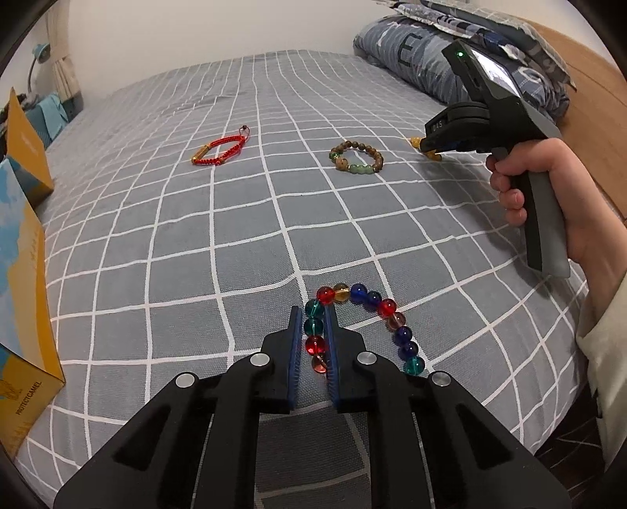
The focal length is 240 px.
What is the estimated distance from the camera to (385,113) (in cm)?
38.2

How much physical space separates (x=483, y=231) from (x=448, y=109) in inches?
4.42

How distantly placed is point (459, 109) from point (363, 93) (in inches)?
19.74

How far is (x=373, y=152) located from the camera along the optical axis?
0.786ft

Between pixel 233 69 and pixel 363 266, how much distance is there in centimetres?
99.1

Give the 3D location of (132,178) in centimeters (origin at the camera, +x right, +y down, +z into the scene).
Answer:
(-21.2, -9.3, 21.6)

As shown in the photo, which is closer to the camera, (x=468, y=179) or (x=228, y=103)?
(x=468, y=179)

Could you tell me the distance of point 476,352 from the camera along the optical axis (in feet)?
0.35

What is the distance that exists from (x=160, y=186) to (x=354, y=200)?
0.610 feet

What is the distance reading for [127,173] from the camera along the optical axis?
22.6 cm

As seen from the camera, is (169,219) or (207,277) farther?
(169,219)

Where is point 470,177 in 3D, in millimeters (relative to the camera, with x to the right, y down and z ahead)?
(194, -97, 238)

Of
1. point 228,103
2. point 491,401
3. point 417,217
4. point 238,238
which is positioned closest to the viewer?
point 491,401

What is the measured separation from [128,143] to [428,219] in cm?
49.1

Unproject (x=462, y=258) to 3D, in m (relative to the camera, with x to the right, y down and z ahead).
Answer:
(0.112, 0.001, 0.154)

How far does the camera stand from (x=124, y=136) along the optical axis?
0.35 metres

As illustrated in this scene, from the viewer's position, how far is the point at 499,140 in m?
0.13

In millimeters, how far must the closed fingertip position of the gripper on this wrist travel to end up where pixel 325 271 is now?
30

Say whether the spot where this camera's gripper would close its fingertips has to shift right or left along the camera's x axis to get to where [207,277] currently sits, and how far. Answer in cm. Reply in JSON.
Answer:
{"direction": "left", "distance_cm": 6.4}

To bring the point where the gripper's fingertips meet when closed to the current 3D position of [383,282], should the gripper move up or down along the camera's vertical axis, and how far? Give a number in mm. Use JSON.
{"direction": "up", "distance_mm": 20}

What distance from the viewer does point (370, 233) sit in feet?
0.54

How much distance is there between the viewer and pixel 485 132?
0.418 feet

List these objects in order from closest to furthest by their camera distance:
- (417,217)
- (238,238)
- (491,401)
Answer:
(491,401) < (238,238) < (417,217)

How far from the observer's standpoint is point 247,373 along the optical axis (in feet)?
0.22

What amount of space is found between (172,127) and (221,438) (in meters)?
0.47

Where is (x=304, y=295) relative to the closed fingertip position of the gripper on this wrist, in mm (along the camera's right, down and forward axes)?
(-4, -14, 1)

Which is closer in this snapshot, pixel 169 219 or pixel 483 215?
pixel 169 219
